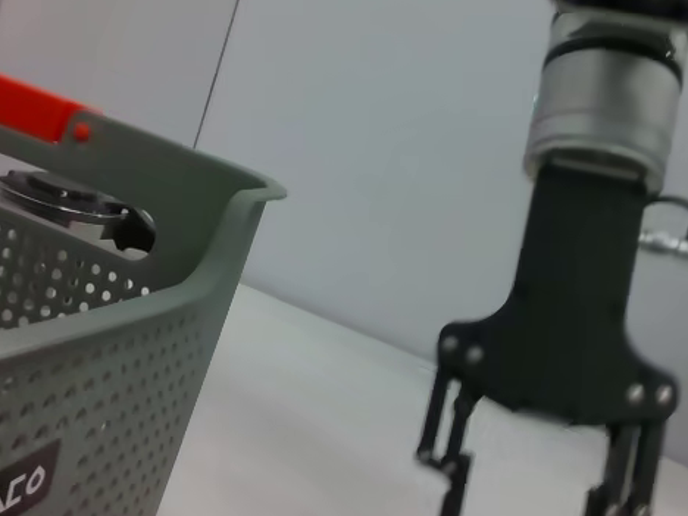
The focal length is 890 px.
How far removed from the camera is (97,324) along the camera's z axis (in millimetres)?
266

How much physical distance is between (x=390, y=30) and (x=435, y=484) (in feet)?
1.61

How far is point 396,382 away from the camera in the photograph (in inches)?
32.67

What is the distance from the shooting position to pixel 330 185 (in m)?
0.96

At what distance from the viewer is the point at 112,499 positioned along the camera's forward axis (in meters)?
0.35

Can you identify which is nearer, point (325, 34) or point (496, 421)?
point (496, 421)

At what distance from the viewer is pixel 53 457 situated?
0.937ft

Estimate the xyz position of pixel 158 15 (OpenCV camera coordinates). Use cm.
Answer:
(-20.3, -26.5, 97.8)

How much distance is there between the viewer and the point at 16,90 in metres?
0.46

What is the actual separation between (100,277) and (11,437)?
7.86 inches

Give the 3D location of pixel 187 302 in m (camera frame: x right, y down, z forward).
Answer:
(-0.055, 0.016, 0.318)

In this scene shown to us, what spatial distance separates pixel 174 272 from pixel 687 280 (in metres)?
0.60

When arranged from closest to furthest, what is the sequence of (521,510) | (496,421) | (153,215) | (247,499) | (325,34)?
1. (153,215)
2. (247,499)
3. (521,510)
4. (496,421)
5. (325,34)

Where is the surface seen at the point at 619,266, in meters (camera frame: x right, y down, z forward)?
(0.106, 0.003, 0.345)

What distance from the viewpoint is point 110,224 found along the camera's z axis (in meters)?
0.60

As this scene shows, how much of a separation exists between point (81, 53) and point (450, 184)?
0.44m

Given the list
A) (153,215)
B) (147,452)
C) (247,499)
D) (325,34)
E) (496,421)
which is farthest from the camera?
(325,34)

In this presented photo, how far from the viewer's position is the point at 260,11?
3.146 ft

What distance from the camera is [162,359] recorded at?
34.1 centimetres

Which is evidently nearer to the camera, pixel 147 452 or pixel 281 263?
pixel 147 452

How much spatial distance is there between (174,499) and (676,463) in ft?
1.83

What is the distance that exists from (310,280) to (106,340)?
2.248ft

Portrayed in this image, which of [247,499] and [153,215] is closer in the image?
[153,215]
